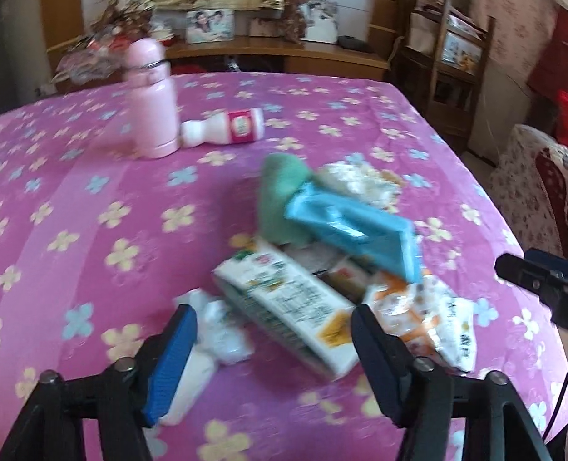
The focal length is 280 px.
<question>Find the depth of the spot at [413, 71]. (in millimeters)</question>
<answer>Roughly 1255 millimeters.</answer>
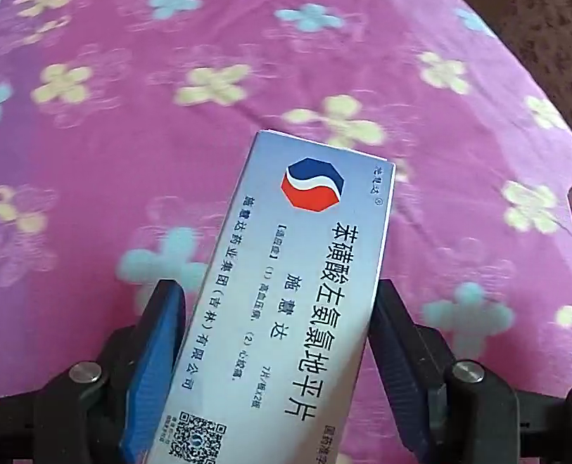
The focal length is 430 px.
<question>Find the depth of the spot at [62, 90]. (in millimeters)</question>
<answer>Roughly 211 millimeters.</answer>
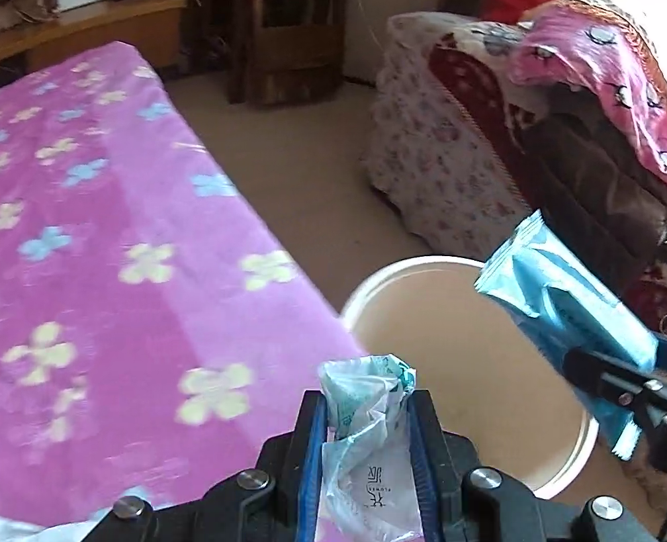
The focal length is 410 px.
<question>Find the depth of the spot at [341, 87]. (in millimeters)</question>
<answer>Roughly 1556 millimeters.</answer>
